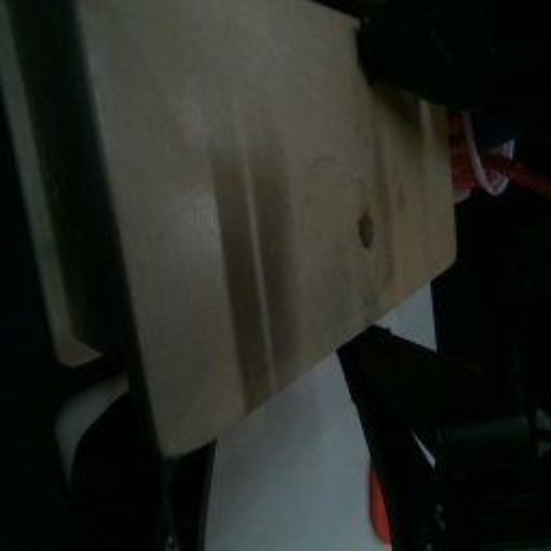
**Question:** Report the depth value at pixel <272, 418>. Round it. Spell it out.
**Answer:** Nineteen centimetres.

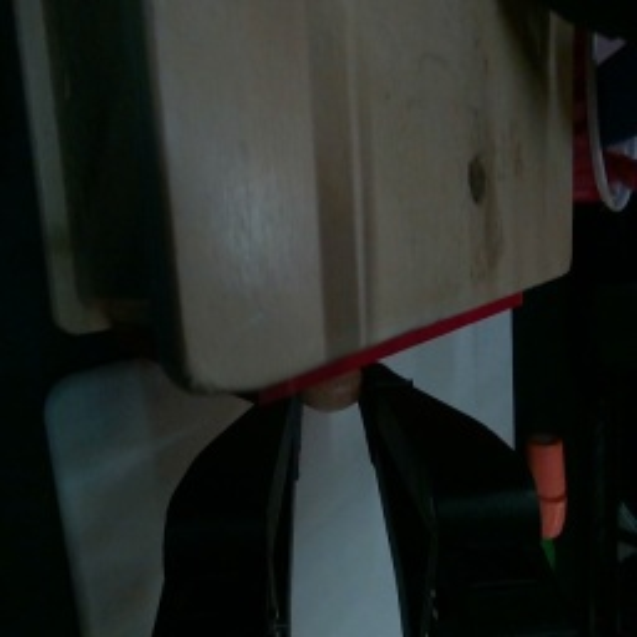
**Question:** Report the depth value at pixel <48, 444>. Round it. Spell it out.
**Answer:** Eleven centimetres.

